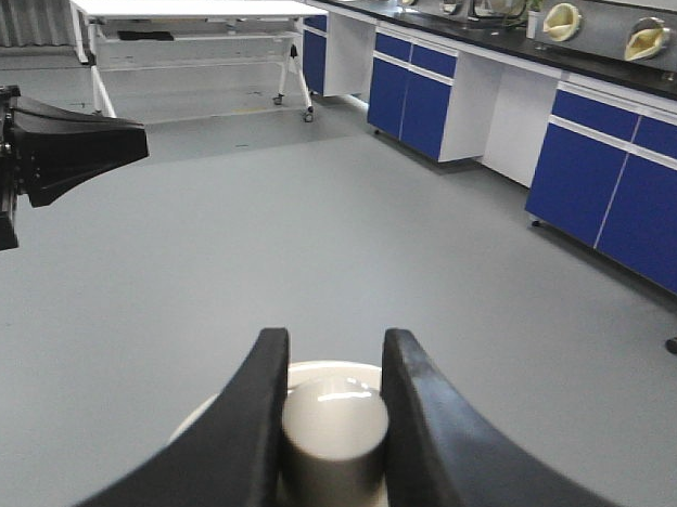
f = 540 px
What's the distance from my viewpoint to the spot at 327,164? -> 3.06 m
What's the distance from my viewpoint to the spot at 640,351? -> 1.79 m
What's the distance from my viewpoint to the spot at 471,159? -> 3.24 m
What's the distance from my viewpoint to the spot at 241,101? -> 4.05 m
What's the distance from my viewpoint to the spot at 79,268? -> 1.99 m
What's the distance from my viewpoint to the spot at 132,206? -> 2.45 m
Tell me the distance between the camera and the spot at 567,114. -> 2.20 m
